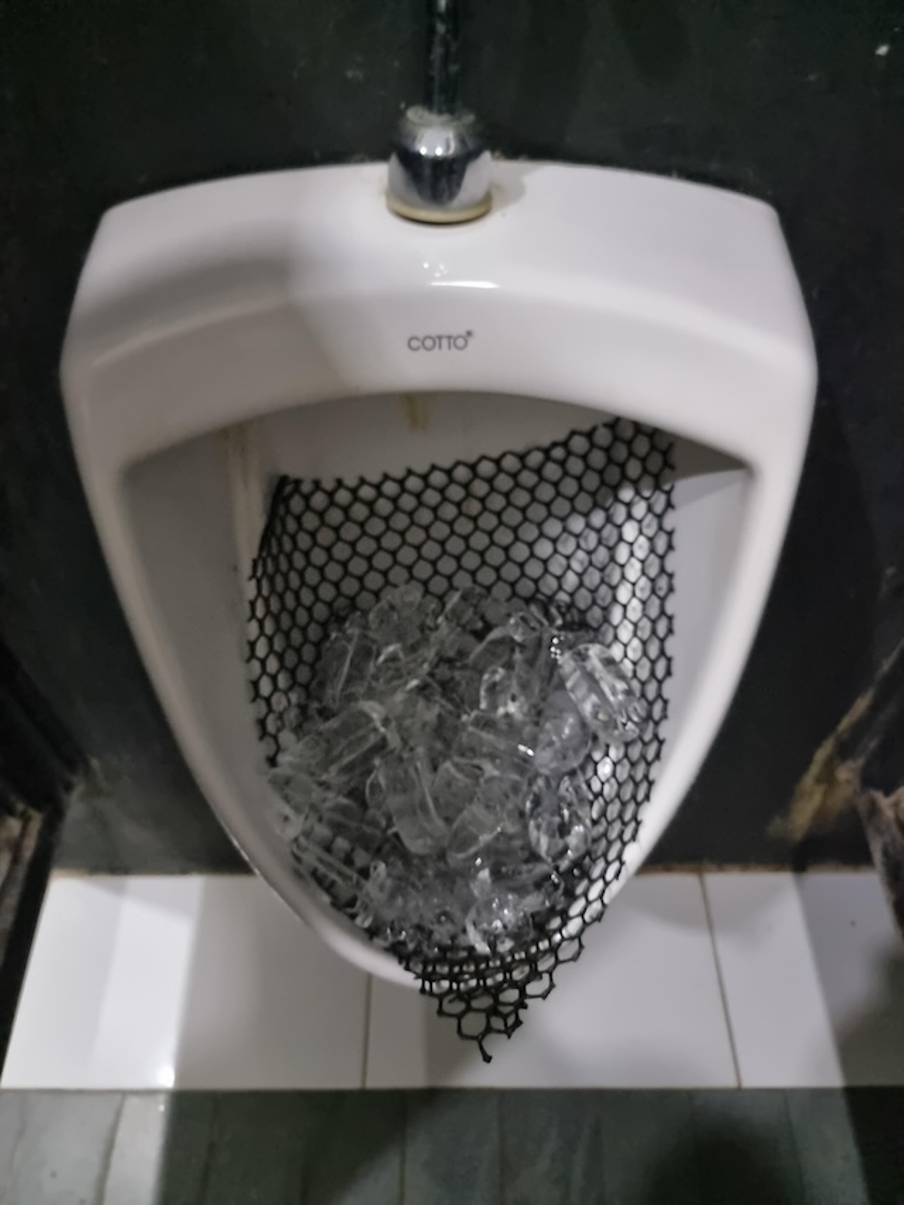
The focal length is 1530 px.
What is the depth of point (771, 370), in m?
0.583
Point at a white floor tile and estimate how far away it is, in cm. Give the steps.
Pixel: (585, 1013)
Endpoints: (367, 1072), (715, 976)
Size in the image = sqrt((715 - 367)^2 + (1072 - 976)^2) = 361 px
Real size ≈ 22.3 cm
Distance = focal length * real size / size in the image = 1530 * 22.3 / 361 = 94.5 cm
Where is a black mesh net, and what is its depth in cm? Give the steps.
Pixel: (502, 550)
Endpoints: (473, 465), (519, 1024)
Size in the image = sqrt((519 - 473)^2 + (1024 - 465)^2) = 561 px
Real size ≈ 26.0 cm
Distance = focal length * real size / size in the image = 1530 * 26.0 / 561 = 70.9 cm
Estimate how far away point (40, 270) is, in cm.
65.5
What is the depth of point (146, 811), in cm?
96.0
